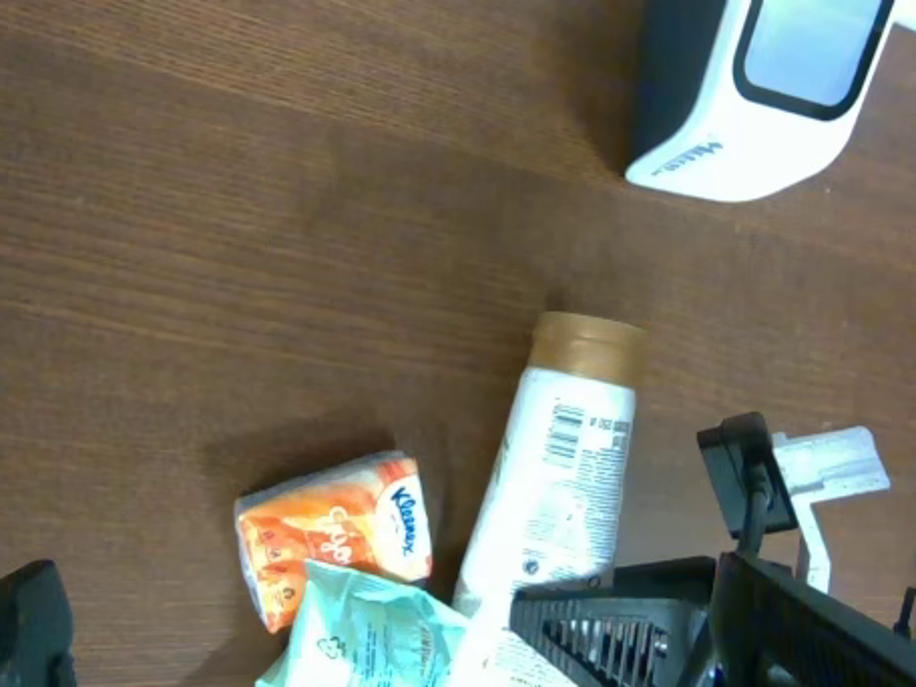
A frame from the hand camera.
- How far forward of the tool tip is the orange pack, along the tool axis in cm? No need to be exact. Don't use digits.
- thirteen centimetres
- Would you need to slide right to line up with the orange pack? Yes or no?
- no
